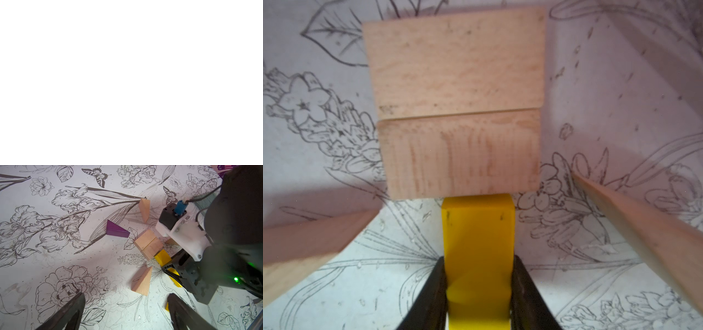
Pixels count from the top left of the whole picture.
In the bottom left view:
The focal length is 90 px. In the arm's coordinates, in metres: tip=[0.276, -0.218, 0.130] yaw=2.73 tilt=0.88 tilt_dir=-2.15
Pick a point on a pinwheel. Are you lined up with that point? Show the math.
Pinwheel: at (148, 244)
Going straight down, the gripper lands at: (116, 292)
Gap right in the picture ≈ 0.078 m
Gap up in the picture ≈ 0.106 m
Picture right, in the arm's axes = (cos(yaw), sin(yaw)) = (cos(2.73), sin(2.73)) = (-0.916, 0.400)
Picture up, in the arm's axes = (-sin(yaw), cos(yaw)) = (-0.400, -0.916)
Move = gap right * picture right + gap up * picture up = 0.078 * (-0.916, 0.400) + 0.106 * (-0.400, -0.916) = (-0.114, -0.066) m
New position = tip + move = (0.276, -0.218) + (-0.114, -0.066) = (0.162, -0.284) m
Distance to move = sqrt((-0.114)^2 + (-0.066)^2) = 0.132 m
Lined up (within 0.02 m)? 0.132 >= 0.02, so no
